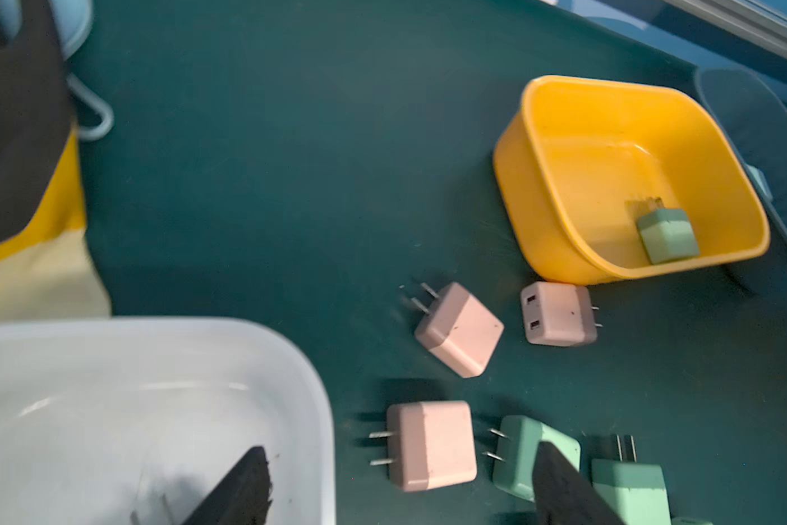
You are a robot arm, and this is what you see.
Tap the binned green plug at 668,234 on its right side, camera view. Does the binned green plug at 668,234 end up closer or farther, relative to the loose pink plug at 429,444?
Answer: closer
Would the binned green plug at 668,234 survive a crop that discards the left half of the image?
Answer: yes
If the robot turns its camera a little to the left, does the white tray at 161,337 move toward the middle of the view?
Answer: yes
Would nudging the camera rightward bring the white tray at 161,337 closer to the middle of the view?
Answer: no
